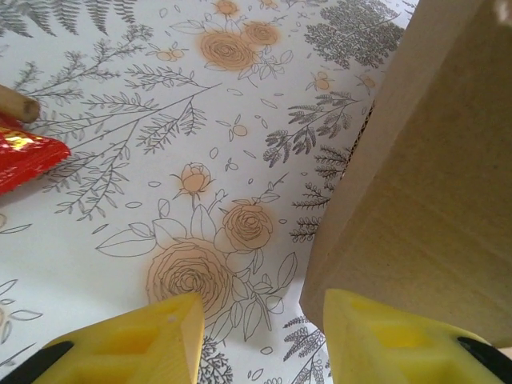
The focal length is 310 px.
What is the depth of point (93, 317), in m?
0.127
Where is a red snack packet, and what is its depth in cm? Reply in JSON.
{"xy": [27, 154], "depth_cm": 13.6}
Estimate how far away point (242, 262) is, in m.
0.156
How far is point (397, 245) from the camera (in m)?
0.080
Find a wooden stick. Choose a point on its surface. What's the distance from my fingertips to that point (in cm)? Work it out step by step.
Where the fingertips would meet: at (264, 306), depth ~ 9.4 cm
Wooden stick: at (17, 106), depth ~ 13.9 cm
Forward = object depth - fingertip depth = 13.9 - 9.4 = 4.5 cm
Right of the fingertips ~ -11.1 cm
Down from the fingertips ~ -7.3 cm
Total distance = sqrt(forward**2 + right**2 + down**2) = sqrt(4.5**2 + (-11.1)**2 + (-7.3)**2) = 14.0 cm
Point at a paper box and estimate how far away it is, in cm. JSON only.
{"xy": [414, 234], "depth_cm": 7.5}
